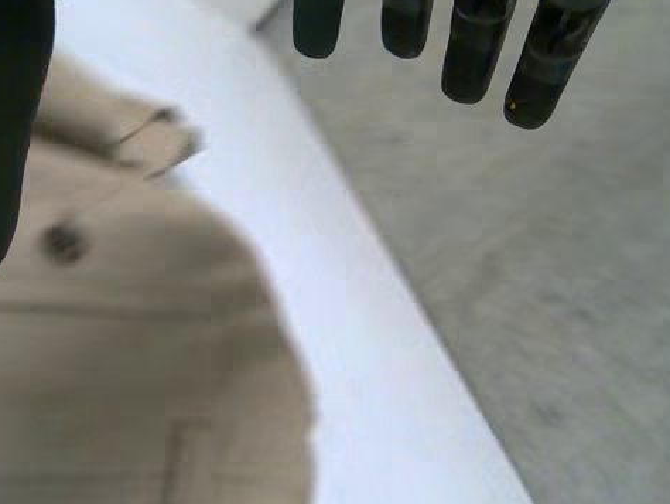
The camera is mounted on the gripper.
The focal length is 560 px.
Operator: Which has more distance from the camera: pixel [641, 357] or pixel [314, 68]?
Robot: Pixel [314, 68], by depth.
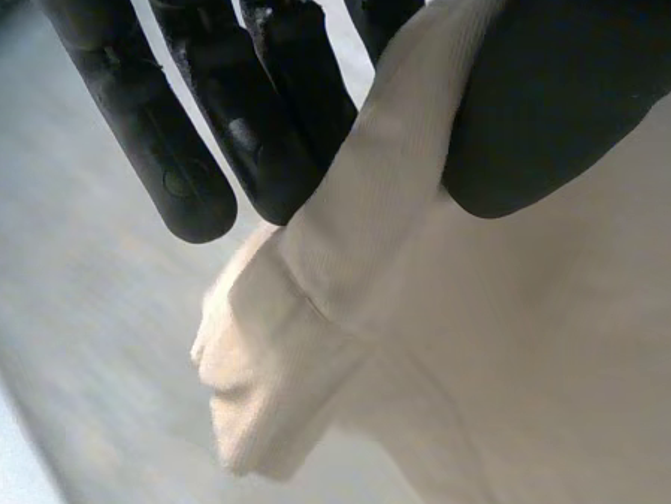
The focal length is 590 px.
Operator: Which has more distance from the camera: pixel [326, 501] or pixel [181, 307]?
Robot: Pixel [181, 307], by depth.
